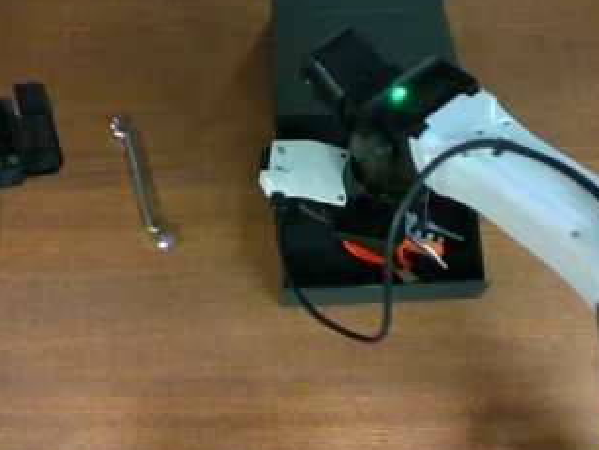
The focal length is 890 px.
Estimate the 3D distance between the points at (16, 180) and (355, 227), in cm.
28.1
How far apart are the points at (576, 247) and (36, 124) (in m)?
0.379
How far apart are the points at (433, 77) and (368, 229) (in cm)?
18.8
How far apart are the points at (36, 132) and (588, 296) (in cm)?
39.0
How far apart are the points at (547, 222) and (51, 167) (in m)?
0.351
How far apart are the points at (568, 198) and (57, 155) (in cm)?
35.9
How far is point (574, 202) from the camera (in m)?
0.510
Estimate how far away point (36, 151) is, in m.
0.644
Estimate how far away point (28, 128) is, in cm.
63.9
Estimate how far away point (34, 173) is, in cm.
64.9
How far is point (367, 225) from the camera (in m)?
0.762
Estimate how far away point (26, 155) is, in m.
0.645
